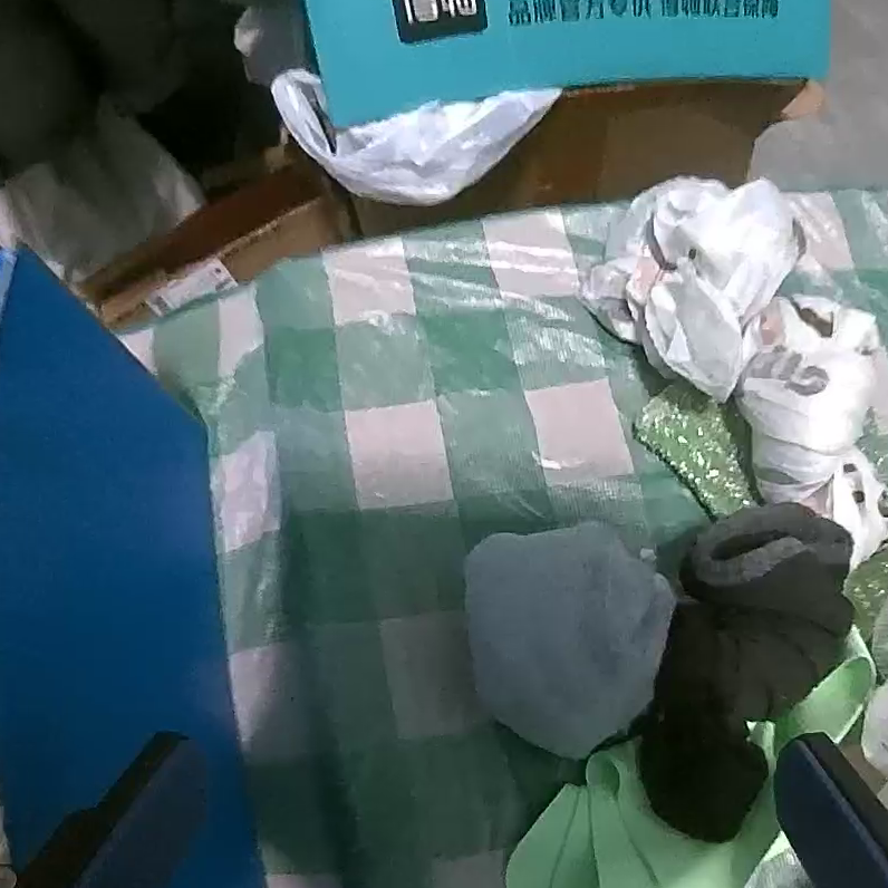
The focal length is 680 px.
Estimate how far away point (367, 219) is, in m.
0.528
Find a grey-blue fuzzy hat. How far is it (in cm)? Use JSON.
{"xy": [566, 636], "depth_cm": 16.1}
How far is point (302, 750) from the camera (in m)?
0.184
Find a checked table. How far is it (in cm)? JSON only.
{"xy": [424, 413], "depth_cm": 21.8}
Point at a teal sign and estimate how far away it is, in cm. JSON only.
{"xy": [560, 0], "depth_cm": 30.6}
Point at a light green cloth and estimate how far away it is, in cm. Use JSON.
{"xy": [638, 859], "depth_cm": 16.8}
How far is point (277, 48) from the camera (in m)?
0.393
